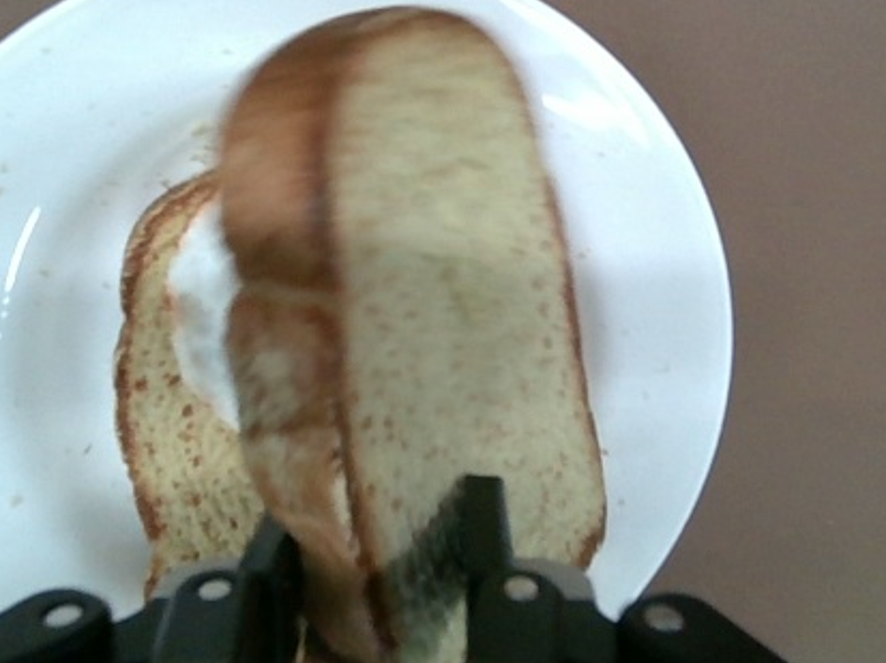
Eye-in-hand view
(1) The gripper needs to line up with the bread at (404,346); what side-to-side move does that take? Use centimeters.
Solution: right: 0.3 centimetres
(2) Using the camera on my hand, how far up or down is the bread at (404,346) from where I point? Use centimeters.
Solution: up: 4.1 centimetres
